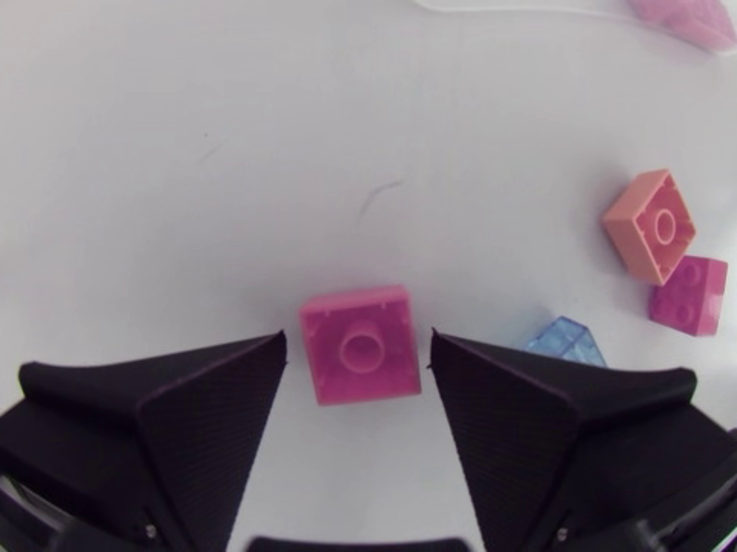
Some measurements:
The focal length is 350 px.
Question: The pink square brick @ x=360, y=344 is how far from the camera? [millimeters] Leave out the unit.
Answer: 101

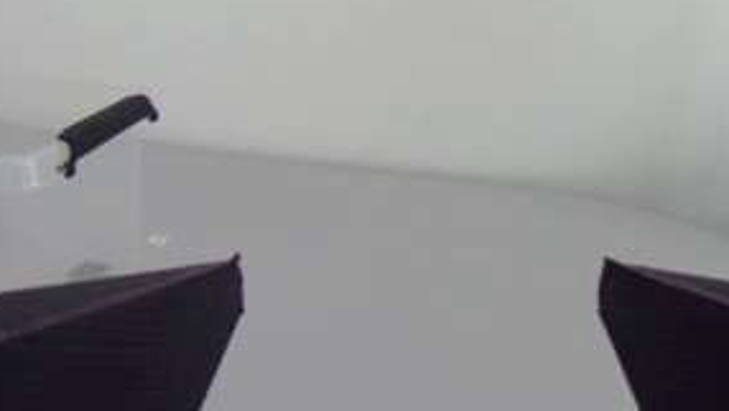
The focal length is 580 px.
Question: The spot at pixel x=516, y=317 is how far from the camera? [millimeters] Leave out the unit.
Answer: 496

